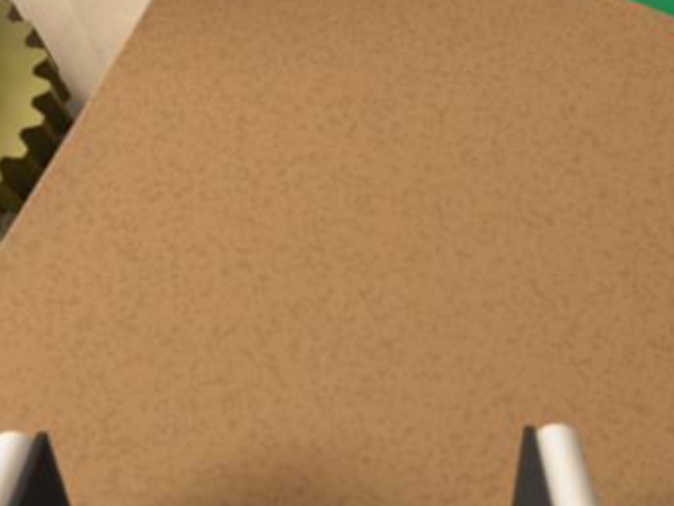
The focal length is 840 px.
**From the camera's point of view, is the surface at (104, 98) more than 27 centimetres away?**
no

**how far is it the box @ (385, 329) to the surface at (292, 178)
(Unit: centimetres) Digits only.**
3.4

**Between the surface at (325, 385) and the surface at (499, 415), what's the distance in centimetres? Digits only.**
3.1

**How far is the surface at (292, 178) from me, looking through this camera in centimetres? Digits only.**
15.9

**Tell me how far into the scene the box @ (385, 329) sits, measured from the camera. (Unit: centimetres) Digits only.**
15.2

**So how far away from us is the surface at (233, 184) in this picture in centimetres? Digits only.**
15.9

